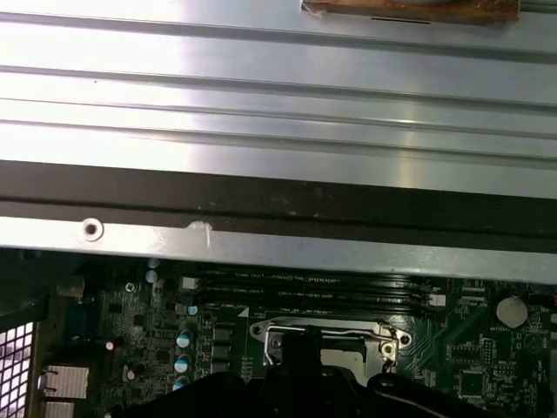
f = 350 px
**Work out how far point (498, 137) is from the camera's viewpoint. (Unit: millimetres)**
Roughly 252 millimetres.

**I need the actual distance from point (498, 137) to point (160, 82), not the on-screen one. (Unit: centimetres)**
Approximately 25.0 centimetres.

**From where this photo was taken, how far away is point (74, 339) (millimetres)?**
I'd estimate 210 millimetres.

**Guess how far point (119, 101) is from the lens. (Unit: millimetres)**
About 242 millimetres.

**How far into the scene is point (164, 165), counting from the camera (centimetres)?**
Its depth is about 24.3 centimetres.

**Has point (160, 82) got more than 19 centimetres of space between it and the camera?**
Yes

